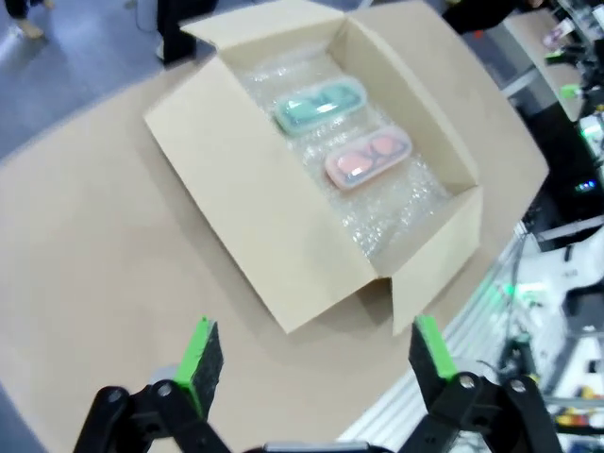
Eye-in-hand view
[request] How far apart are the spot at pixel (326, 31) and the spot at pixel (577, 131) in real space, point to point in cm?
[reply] 166.4 cm
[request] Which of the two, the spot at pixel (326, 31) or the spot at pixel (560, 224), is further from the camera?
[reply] the spot at pixel (560, 224)
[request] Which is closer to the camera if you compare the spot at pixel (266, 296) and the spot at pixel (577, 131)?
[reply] the spot at pixel (266, 296)
